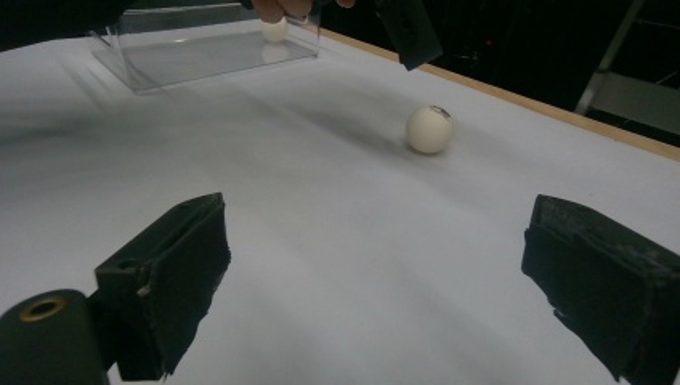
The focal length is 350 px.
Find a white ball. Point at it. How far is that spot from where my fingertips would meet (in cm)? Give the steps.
Where the fingertips would meet: at (367, 212), depth ≈ 11.2 cm
White ball: at (430, 122), depth ≈ 28.0 cm
Forward = object depth - fingertip depth = 28.0 - 11.2 = 16.8 cm
Right of the fingertips ≈ 6.4 cm
Down from the fingertips ≈ -6.2 cm
Straight-line distance = √(forward² + right² + down²) = √(16.8² + 6.4² + (-6.2)²) = 19.0 cm
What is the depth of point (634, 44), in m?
1.165
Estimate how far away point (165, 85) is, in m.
0.379
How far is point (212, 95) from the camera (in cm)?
36.9
